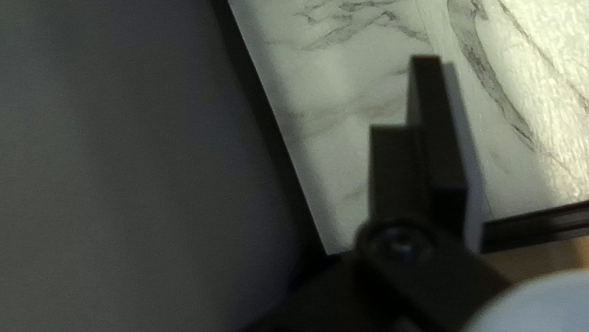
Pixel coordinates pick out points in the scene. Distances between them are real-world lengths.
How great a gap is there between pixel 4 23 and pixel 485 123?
1.163 feet

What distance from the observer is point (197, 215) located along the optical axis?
24.44 inches

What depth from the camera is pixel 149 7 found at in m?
0.627

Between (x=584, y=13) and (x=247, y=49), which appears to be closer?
(x=584, y=13)

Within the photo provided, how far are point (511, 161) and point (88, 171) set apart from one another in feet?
1.041

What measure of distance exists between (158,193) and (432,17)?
245mm

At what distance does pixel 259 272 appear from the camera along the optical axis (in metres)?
0.671

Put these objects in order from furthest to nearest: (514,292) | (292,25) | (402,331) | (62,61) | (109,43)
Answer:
1. (292,25)
2. (109,43)
3. (62,61)
4. (402,331)
5. (514,292)

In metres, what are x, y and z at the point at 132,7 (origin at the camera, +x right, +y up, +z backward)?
(-0.122, 0.120, -0.610)

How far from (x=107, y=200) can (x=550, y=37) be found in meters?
0.336

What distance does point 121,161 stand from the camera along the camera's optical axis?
0.570 meters

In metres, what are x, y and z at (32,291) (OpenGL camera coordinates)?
(-0.153, -0.073, -0.491)

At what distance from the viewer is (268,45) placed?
67.8 centimetres

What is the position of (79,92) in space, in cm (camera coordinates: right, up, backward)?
(-14.5, 5.0, -55.2)

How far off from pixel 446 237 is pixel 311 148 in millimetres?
593

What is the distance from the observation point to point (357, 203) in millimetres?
697

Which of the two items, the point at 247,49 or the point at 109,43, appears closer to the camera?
the point at 109,43

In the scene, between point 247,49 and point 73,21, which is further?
point 247,49

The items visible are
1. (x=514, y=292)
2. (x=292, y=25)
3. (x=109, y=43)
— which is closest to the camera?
(x=514, y=292)

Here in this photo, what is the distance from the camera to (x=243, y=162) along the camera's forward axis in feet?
2.234

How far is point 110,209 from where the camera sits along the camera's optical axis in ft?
1.818

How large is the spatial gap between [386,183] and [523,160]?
527mm

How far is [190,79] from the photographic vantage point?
25.54 inches
